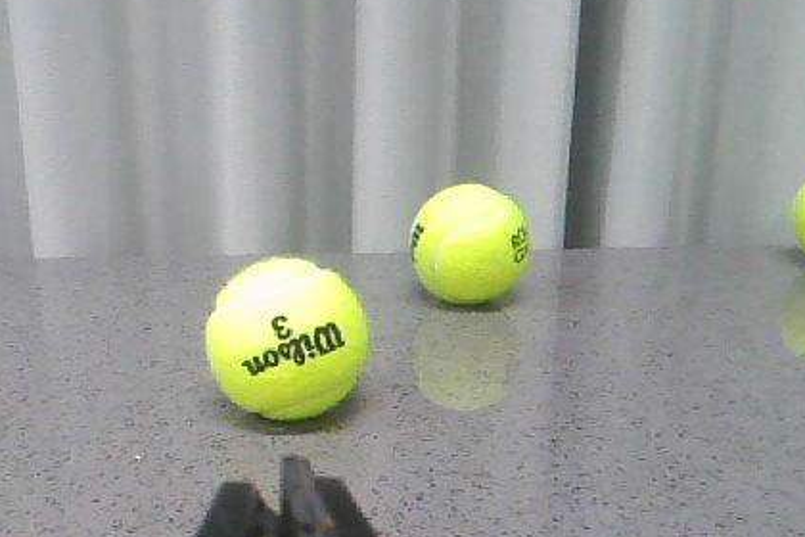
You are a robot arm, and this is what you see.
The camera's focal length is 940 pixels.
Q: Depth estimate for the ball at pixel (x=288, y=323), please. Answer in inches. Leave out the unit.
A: 14.2
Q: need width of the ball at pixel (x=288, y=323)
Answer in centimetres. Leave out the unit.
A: 6.3
